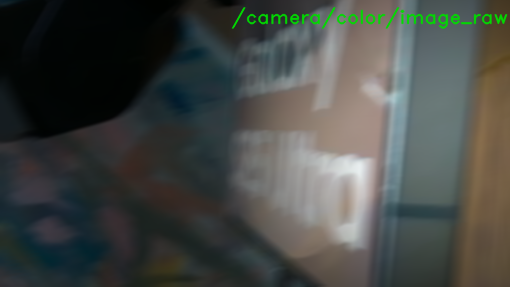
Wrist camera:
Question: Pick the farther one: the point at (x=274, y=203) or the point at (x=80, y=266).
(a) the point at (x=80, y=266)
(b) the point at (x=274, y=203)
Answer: a

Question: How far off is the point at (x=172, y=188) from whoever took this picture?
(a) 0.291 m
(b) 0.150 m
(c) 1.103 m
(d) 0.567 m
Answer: c

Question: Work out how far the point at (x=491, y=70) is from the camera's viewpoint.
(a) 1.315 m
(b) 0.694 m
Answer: b

